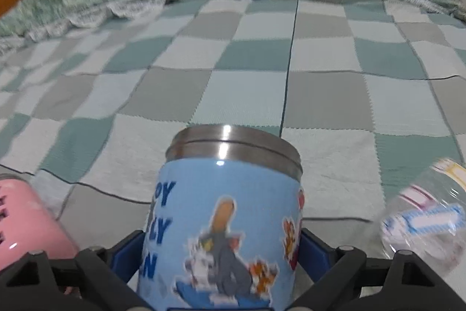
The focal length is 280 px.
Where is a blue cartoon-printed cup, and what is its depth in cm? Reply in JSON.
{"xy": [223, 228], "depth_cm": 9.7}
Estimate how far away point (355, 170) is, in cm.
22.2
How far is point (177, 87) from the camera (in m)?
0.340
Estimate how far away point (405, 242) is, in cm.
12.5
